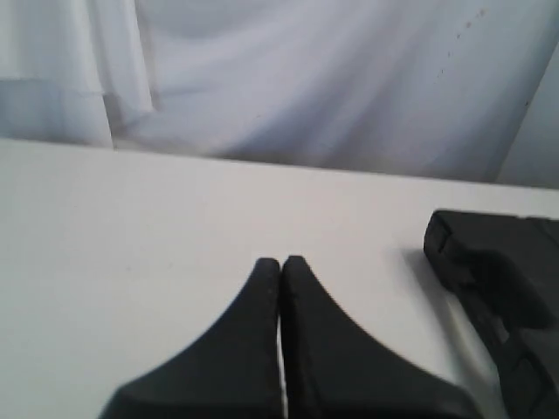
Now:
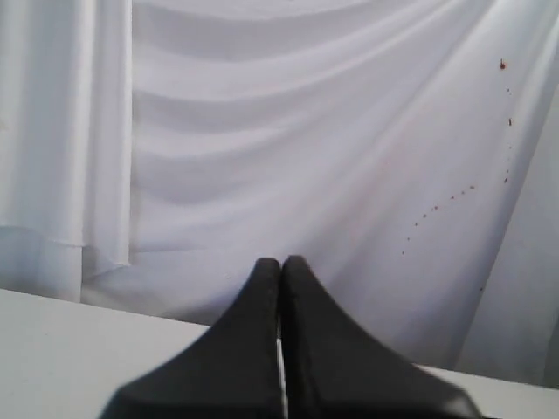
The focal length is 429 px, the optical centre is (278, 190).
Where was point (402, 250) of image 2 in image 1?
[441, 70]
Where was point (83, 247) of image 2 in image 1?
[103, 95]
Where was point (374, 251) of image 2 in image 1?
[410, 74]
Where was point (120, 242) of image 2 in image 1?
[140, 86]
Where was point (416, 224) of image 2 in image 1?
[459, 37]
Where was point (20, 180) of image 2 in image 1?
[20, 25]
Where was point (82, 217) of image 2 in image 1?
[94, 62]
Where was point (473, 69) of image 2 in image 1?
out of view
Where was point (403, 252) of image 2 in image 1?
[442, 72]
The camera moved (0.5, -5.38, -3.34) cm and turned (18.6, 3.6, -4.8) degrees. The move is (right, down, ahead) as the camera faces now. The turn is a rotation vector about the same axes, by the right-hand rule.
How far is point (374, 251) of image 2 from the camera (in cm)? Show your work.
Same point in image 1: (410, 74)
Lens distortion: small
Without the rotation = (410, 74) rotated by (-18.6, -3.6, 4.8) degrees = (381, 226)
Parallax in y = 226 - 251 = -25 px
Pixels from centre = 226 - 190 = 36 px
Depth = (focal length · move down - pixels from centre · move ahead) / parallax = (429 · (-5.38) - 36 · (-3.34)) / (-25) = (-2308.02 - (-120.24)) / (-25) = -2187.78 / (-25) = 87.5 cm
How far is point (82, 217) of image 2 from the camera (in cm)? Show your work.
Same point in image 1: (94, 62)
Lens distortion: small
Without the rotation = (94, 62) rotated by (-18.6, -3.6, 4.8) degrees = (76, 188)
Parallax in y = 188 - 217 = -29 px
Pixels from centre = 188 - 190 = -2 px
Depth = (focal length · move down - pixels from centre · move ahead) / parallax = (429 · (-5.38) - (-2) · (-3.34)) / (-29) = (-2308.02 - 6.68) / (-29) = -2314.7 / (-29) = 79.8 cm
